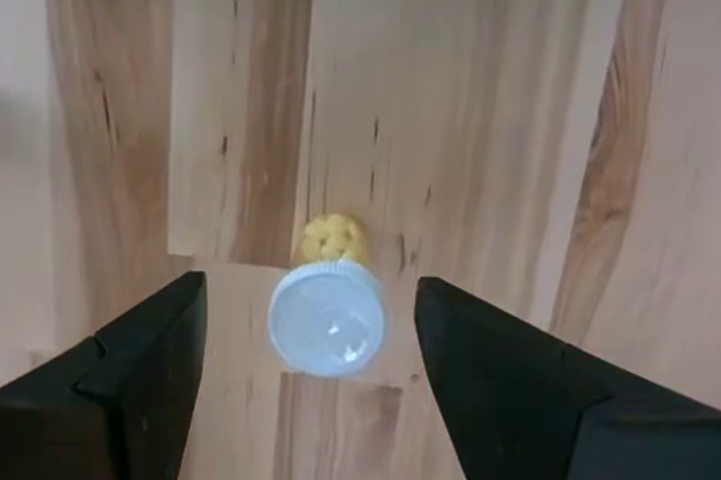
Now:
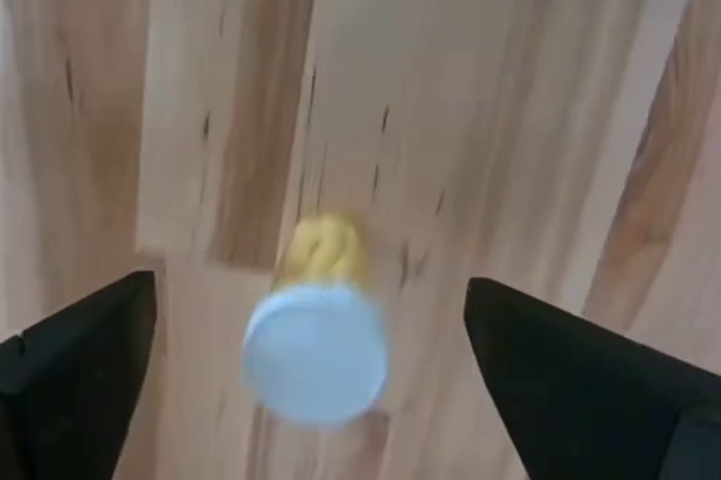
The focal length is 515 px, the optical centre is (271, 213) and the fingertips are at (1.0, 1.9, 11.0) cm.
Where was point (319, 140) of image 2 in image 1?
[321, 151]
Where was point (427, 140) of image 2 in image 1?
[412, 144]
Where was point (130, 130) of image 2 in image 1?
[161, 152]
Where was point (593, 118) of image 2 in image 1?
[551, 117]
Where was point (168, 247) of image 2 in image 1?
[196, 250]
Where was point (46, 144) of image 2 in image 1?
[88, 167]
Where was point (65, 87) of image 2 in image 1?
[103, 118]
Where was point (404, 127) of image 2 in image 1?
[394, 135]
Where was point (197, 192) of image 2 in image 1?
[219, 201]
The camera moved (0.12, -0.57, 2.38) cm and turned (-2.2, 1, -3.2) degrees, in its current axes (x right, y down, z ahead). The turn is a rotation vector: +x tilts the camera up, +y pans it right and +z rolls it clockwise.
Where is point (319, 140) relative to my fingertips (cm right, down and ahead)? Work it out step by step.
In image 1: (321, 151)
Lens distortion: small
Corrected for the turn = (321, 151) rotated by (2.2, -1, 3.2) degrees = (316, 134)
Shift in y = 134 − 140 = -6 px, too small to triangulate
Depth ≈ 14.0 cm
Right of the camera = (x − centre x) × depth / focal length = (319 − 271) × 14.0 / 515 = 1.3 cm
Down from the camera = (y − centre y) × depth / focal length = (140 − 213) × 14.0 / 515 = -2.0 cm
From the fingertips = (right, down, depth) − fingertips = (1.3, -2.0, 14.0) − (1.0, 1.9, 11.0) = (0.3, -3.9, 3.0) cm
Between the fingers? no
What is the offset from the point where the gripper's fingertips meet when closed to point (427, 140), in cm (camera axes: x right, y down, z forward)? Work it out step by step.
In image 1: (412, 144)
Lens distortion: small
Corrected for the turn = (412, 144) rotated by (2.2, -1, 3.2) degrees = (407, 132)
Shift in x = 407 − 427 = -20 px
Pixels from centre = 407 − 271 = 136 px
Depth = (focal length × move right − pixels from centre × move ahead) / shift = (515 × 0.12 − 136 × 2.38) / (-20) = (61.8 − 323.68) / (-20) = -261.88 / (-20) = 13.1 cm
Right of the camera = (x − centre x) × depth / focal length = (427 − 271) × 13.1 / 515 = 4.0 cm
Down from the camera = (y − centre y) × depth / focal length = (140 − 213) × 13.1 / 515 = -1.9 cm
From the fingertips = (right, down, depth) − fingertips = (4.0, -1.9, 13.1) − (1.0, 1.9, 11.0) = (3.0, -3.8, 2.1) cm
Between the fingers? no
